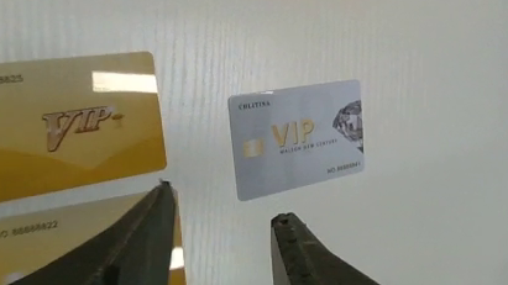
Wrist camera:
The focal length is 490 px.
Would the tan-gold credit card at (38, 126) have to move leftward in the picture to reach its centre?
[A] yes [B] no
B
Which of left or right would make the claim 'the tan-gold credit card at (38, 126) isn't on the gripper's ___' the truth, judging by the camera view?
[A] left [B] right
B
